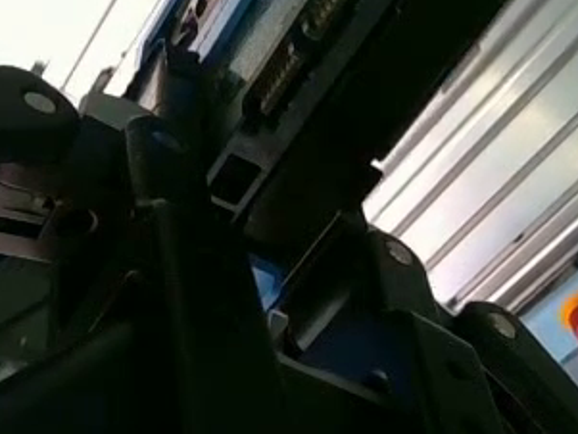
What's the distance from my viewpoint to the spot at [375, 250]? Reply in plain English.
The range from the camera to the spot at [375, 250] is 12.6 centimetres.
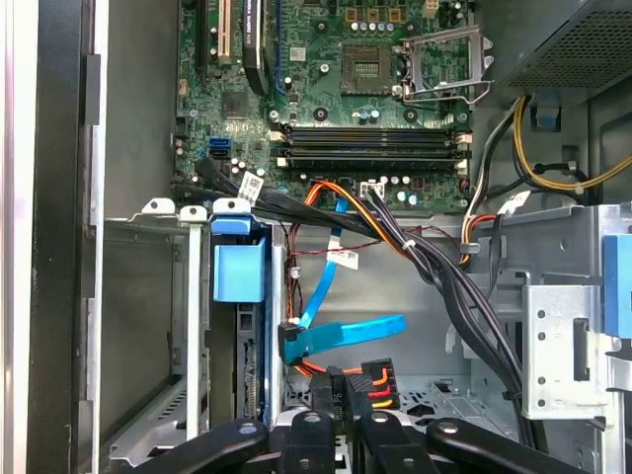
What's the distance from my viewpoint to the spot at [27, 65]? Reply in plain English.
The range from the camera to the spot at [27, 65] is 34.6 centimetres.
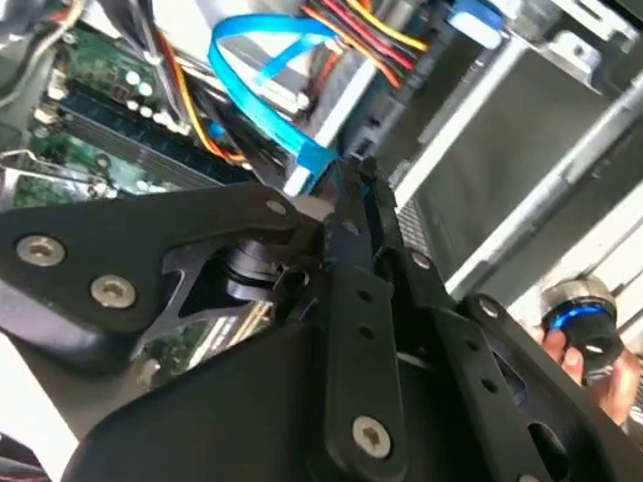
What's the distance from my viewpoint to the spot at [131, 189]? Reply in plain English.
The range from the camera to the spot at [131, 189] is 35.5 centimetres.
